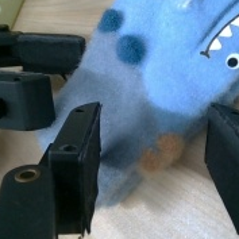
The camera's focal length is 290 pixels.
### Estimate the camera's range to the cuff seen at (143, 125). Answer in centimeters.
Maybe 11.7cm.

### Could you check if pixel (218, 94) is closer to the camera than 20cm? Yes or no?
Yes.

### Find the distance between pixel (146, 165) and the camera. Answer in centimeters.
11.1cm or so.

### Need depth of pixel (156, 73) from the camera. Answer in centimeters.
Estimated at 11.6cm.

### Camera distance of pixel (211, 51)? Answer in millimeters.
Estimated at 104mm.

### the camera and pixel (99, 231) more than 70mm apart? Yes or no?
Yes.

